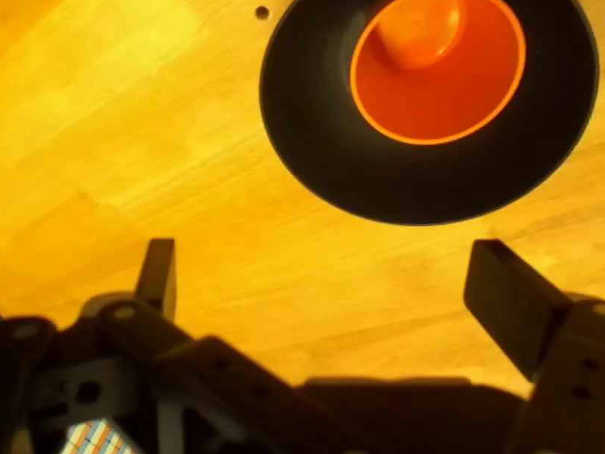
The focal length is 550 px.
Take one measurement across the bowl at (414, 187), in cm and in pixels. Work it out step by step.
Actual span ≈ 16.6 cm
Opposite edges: (260, 80), (597, 80)
Span in the image = 597 - 260 = 337 px
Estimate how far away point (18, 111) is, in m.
0.48
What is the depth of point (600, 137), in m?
0.35
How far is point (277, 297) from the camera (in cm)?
53.7
